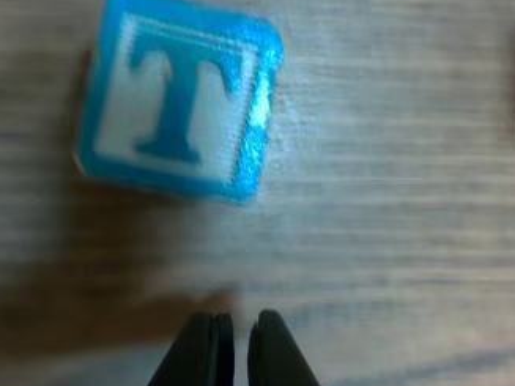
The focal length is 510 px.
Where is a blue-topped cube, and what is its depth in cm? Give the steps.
Location: (186, 55)
Endpoints: (163, 189), (197, 3)
Span in pixels = √((197 − 163)² + (189 − 3)²) = 189 px
Physical span ≈ 3.1 cm
Depth = focal length × physical span ÷ span in pixels = 510 × 3.1 ÷ 189 = 8.4 cm
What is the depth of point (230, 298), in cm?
11.3
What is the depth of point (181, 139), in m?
0.081
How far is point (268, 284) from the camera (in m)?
0.114
